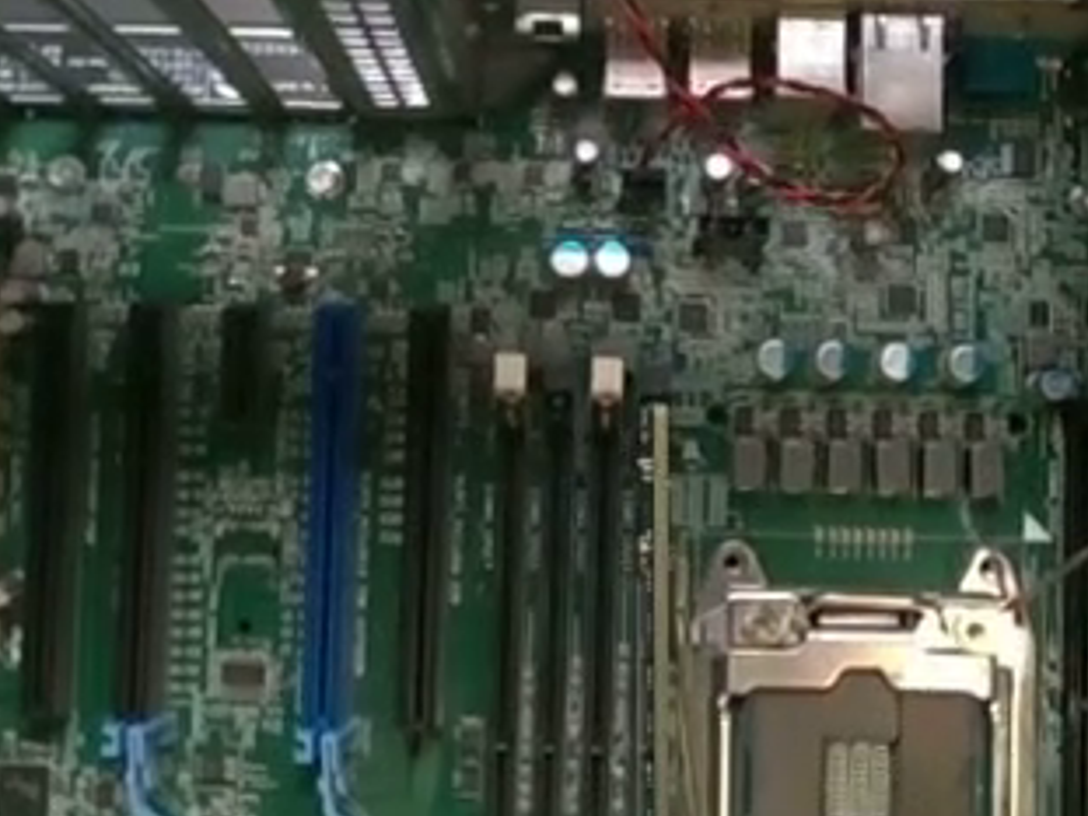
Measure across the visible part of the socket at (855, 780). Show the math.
Real size ≈ 7.2 cm
Endpoints: (708, 780), (1037, 780)
Size in the image = 1037 - 708 = 329 px
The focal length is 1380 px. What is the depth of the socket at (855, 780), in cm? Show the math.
Depth = focal length * real size / size in the image = 1380 * 7.2 / 329 = 30.2 cm
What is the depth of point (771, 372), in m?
0.299
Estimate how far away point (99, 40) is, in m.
0.256
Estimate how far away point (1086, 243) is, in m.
0.309
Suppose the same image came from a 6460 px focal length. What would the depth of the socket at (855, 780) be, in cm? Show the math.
Depth = focal length * real size / size in the image = 6460 * 7.2 / 329 = 141.4 cm
